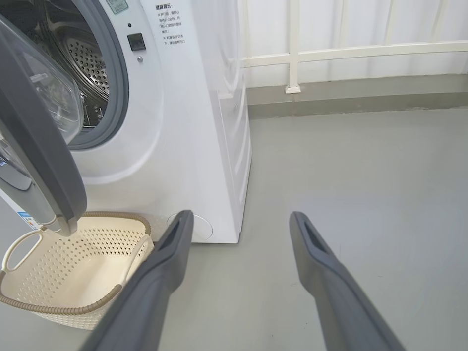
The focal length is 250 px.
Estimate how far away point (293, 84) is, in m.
1.058
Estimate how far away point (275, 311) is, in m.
0.448
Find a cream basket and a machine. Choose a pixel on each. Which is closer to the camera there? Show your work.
Cream basket: pixel (65, 268), depth ≈ 56.8 cm
Machine: pixel (195, 139), depth ≈ 40.0 cm
Depths: 40.0 < 56.8
Closer to the camera: machine
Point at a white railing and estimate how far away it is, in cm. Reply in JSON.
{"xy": [363, 50], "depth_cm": 98.9}
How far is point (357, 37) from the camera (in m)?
0.988
